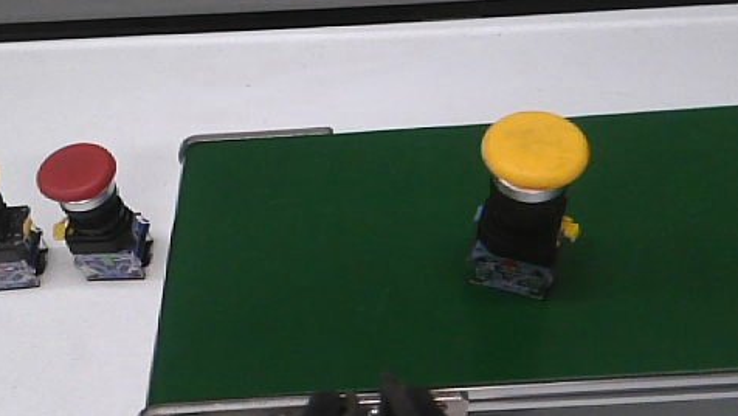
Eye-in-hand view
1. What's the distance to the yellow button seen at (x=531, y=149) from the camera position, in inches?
11.1 in or so.
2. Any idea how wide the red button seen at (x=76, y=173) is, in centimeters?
Probably around 3.7 cm.
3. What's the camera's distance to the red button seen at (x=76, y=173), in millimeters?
Somewhere near 377 mm.
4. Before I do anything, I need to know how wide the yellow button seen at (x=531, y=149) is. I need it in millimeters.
I'd estimate 38 mm.
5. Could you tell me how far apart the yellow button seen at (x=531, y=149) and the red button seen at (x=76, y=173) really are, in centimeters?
roughly 22.6 cm
